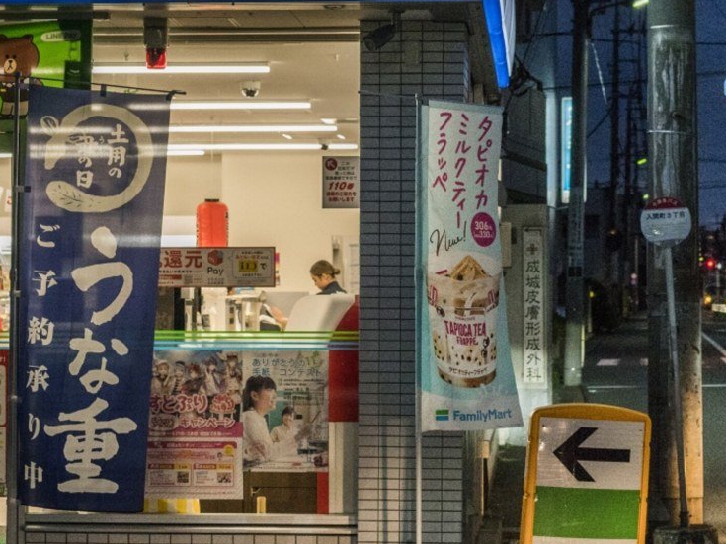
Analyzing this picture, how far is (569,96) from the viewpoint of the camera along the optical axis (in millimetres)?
31186

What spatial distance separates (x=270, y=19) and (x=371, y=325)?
6.22ft

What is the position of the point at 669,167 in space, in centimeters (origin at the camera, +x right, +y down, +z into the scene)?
(220, -75, 1107)

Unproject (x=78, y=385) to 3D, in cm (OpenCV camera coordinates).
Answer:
(-148, 59, 814)

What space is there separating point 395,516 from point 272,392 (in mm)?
1044

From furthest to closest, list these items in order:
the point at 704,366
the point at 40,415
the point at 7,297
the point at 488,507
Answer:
the point at 704,366 → the point at 488,507 → the point at 7,297 → the point at 40,415

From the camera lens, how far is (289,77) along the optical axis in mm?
9626

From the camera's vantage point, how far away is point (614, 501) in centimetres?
637

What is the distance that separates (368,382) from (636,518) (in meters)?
2.86

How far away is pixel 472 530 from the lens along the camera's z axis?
10594 mm

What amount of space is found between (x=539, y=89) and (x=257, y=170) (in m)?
19.4

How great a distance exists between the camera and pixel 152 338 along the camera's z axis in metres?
8.19

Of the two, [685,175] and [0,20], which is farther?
[685,175]

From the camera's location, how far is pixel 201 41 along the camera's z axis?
9397mm

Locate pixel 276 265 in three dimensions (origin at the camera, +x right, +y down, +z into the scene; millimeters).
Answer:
(-536, -44, 9577)

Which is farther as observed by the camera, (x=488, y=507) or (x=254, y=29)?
(x=488, y=507)

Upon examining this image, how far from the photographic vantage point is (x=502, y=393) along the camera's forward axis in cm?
847

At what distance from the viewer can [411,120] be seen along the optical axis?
29.3ft

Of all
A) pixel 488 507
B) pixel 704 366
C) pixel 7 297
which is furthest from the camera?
pixel 704 366

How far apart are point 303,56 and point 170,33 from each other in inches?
32.3

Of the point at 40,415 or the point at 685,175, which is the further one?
the point at 685,175

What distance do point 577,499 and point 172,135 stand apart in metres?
4.54

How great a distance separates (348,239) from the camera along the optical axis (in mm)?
9244
